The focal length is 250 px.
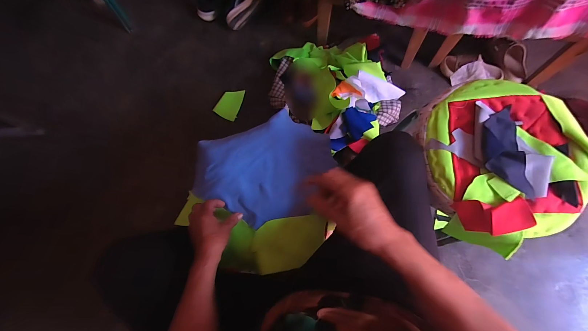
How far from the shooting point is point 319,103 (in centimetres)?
85.5

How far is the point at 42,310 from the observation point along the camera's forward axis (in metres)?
0.895

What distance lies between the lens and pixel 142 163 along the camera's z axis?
2.756ft

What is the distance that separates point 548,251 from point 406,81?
736 mm

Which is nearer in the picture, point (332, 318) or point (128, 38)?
point (332, 318)

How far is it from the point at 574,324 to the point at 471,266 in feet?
1.029

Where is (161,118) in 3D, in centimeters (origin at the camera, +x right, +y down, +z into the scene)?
(-47.2, -16.7, 88.1)

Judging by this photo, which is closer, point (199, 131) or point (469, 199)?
point (469, 199)

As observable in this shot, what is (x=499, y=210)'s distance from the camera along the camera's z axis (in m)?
0.396

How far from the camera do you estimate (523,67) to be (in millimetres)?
952

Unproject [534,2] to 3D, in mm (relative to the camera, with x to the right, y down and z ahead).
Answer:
(565, -384, 581)

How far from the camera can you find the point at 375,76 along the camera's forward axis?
86.8cm

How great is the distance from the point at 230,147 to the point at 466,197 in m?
0.487

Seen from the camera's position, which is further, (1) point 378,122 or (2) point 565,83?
(2) point 565,83

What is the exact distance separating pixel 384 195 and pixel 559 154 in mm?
306

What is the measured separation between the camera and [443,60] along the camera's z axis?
0.949 metres

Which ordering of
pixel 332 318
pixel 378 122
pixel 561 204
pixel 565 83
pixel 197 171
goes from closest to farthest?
pixel 332 318
pixel 561 204
pixel 197 171
pixel 378 122
pixel 565 83

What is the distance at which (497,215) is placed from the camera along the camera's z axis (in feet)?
1.298

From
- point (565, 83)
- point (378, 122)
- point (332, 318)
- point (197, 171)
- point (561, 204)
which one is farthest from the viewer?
point (565, 83)

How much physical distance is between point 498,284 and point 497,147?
585mm

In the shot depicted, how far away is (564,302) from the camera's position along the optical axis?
75.0 centimetres

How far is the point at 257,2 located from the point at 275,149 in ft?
2.761

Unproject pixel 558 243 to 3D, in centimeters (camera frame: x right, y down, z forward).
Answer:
(84.5, 24.9, 79.2)
